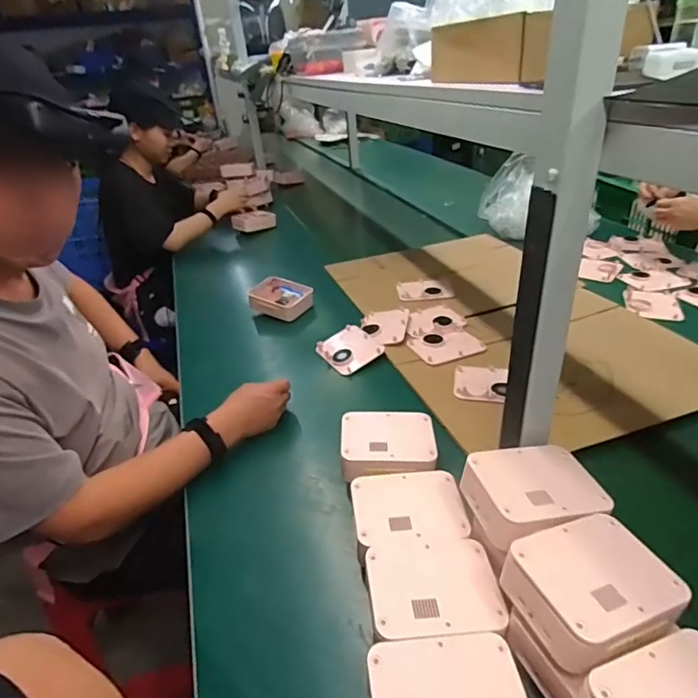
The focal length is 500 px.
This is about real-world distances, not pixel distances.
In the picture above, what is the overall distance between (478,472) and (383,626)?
0.177 m

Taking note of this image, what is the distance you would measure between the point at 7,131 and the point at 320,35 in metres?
1.135

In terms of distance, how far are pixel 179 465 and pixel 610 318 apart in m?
0.797

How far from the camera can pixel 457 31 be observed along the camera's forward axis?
654 mm

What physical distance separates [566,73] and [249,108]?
1.914 metres

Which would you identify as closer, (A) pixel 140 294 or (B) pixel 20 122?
(B) pixel 20 122

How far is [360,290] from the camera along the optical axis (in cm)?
115.6

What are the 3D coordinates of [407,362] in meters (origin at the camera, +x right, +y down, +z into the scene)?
(0.105, 0.024, 0.896)

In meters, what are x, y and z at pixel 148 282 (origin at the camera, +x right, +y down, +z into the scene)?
(-0.672, -0.223, 1.663)

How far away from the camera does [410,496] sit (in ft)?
1.917

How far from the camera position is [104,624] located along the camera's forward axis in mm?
1265

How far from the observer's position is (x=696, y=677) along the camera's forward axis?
35.2cm

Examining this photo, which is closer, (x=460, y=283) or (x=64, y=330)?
(x=64, y=330)

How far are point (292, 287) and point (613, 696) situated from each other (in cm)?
95.2

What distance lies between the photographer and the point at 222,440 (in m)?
0.726

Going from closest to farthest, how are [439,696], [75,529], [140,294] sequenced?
[439,696] → [75,529] → [140,294]

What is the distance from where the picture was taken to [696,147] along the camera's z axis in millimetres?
374

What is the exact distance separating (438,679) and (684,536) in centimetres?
39.7

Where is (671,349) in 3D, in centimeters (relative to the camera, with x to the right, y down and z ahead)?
(54.3, 0.1, 83.3)

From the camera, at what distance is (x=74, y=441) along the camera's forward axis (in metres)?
0.650

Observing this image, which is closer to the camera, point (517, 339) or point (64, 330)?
point (517, 339)

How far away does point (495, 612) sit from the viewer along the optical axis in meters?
0.466

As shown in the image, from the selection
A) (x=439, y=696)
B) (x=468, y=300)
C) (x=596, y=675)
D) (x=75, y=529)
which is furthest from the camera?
(x=468, y=300)
